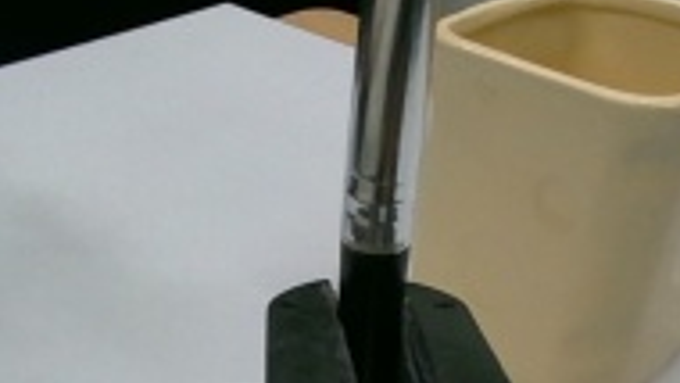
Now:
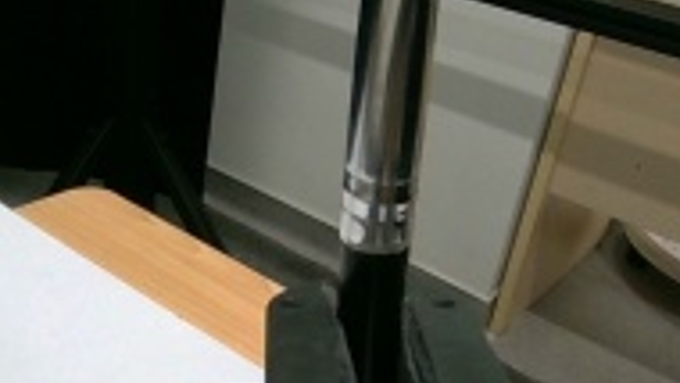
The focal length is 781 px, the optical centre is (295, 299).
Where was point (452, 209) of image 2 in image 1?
hidden
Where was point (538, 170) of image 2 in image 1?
out of view
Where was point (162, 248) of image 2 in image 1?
hidden
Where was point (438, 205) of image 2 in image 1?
hidden
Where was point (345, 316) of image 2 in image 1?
on the gripper
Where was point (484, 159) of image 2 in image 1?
out of view
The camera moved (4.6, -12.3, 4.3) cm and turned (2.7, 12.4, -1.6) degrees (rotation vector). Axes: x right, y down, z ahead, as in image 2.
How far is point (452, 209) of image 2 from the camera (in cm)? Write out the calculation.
Same point in image 1: hidden, so can't triangulate
Depth by eye ≈ 148.2 cm
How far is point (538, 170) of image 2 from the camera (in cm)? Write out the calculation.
Same point in image 1: out of view, so can't triangulate
Depth by eye ≈ 135.3 cm
